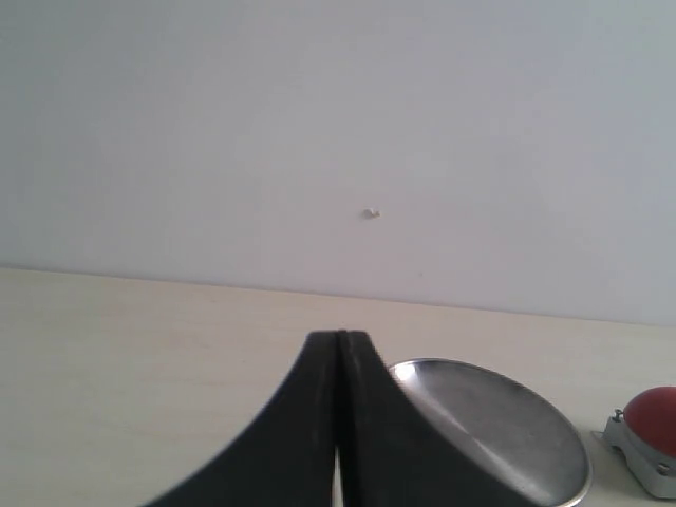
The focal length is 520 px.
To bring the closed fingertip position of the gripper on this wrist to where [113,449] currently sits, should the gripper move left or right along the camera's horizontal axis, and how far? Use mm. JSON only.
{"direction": "left", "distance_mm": 173}

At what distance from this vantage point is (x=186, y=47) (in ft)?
1.93

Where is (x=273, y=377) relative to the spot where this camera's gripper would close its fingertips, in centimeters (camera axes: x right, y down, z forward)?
(-6.5, 11.6, 40.3)

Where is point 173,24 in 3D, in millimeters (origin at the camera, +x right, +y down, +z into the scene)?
(-179, -226, 579)

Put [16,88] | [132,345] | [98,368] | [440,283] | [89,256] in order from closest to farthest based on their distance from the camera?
[98,368]
[132,345]
[16,88]
[89,256]
[440,283]

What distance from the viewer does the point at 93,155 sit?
62.3cm

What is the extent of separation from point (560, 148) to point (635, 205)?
145mm

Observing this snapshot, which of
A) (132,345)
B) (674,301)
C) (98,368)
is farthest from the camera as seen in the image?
(674,301)

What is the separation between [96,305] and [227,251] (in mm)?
166

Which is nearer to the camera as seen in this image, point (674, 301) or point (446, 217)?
point (446, 217)

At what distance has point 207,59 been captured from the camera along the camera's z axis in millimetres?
595

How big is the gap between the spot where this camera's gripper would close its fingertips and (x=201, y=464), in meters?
0.34

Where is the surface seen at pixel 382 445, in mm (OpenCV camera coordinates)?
(7, 30, 73)

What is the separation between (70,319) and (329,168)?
0.34 metres

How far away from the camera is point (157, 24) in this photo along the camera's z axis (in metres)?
0.58

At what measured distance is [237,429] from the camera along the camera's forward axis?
445mm

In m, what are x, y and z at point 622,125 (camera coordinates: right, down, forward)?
(0.369, -0.135, 0.675)

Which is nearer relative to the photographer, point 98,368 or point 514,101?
point 98,368

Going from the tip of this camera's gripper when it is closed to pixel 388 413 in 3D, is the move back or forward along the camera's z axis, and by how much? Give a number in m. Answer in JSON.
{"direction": "back", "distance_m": 0.038}

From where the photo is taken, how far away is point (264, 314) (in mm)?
642

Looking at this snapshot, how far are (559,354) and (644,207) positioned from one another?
0.24 meters

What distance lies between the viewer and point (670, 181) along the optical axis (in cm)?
71.1

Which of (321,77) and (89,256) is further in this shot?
(89,256)

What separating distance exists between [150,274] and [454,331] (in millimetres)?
405

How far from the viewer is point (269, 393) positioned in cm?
49.8

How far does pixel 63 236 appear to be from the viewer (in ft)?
2.15

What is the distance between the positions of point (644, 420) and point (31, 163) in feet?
2.28
